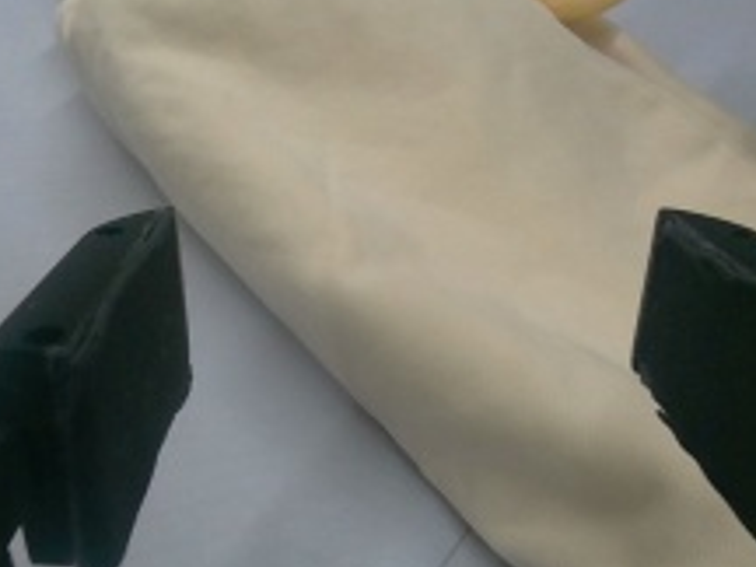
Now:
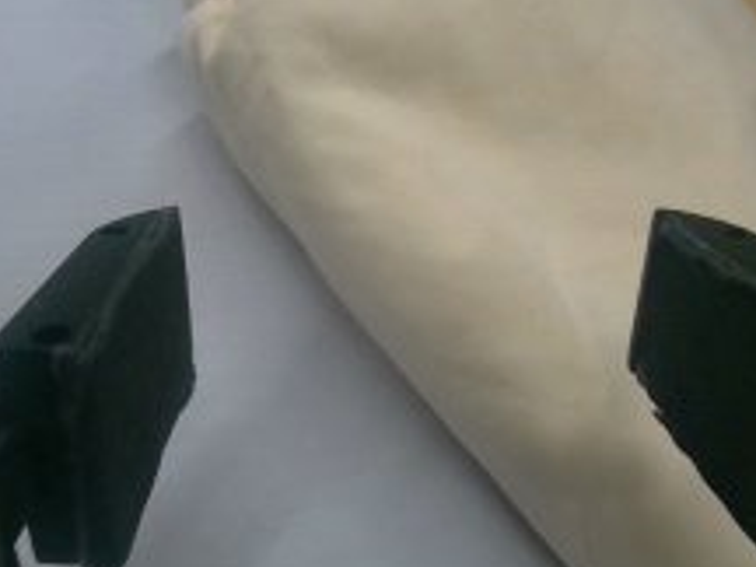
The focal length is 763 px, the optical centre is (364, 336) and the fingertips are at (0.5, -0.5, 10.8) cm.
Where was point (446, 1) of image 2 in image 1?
out of view
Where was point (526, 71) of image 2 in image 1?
[304, 29]
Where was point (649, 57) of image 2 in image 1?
[398, 17]
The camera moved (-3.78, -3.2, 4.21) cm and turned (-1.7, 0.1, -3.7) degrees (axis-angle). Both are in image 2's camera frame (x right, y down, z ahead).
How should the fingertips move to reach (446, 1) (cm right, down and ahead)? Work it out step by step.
In image 1: out of view, so can't triangulate
Depth by eye ≈ 13.1 cm
Right of the camera = (x - centre x) × depth / focal length = (446 - 364) × 13.1 / 763 = 1.4 cm
Down from the camera = (y - centre y) × depth / focal length = (1 - 336) × 13.1 / 763 = -5.8 cm
Offset = (right, down, depth) - fingertips = (1.4, -5.8, 13.1) - (0.5, -0.5, 10.8) = (0.9, -5.3, 2.3) cm
Would the fingertips close on that exact spot? no
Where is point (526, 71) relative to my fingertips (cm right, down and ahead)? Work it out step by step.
In image 1: (304, 29)
Lens distortion: small
Corrected for the turn = (304, 29) rotated by (1.7, -0.1, 3.7) degrees = (323, -1)
Shift in x = 323 - 526 = -203 px
Pixels from centre = 323 - 364 = -41 px
Depth = (focal length × move right - pixels from centre × move ahead) / shift = (763 × (-3.78) - (-41) × 4.21) / (-203) = (-2884.14 - (-172.61)) / (-203) = -2711.53 / (-203) = 13.4 cm
Right of the camera = (x - centre x) × depth / focal length = (526 - 364) × 13.4 / 763 = 2.8 cm
Down from the camera = (y - centre y) × depth / focal length = (71 - 336) × 13.4 / 763 = -4.7 cm
Offset = (right, down, depth) - fingertips = (2.8, -4.7, 13.4) - (0.5, -0.5, 10.8) = (2.3, -4.2, 2.6) cm
Would the fingertips close on that exact spot? no
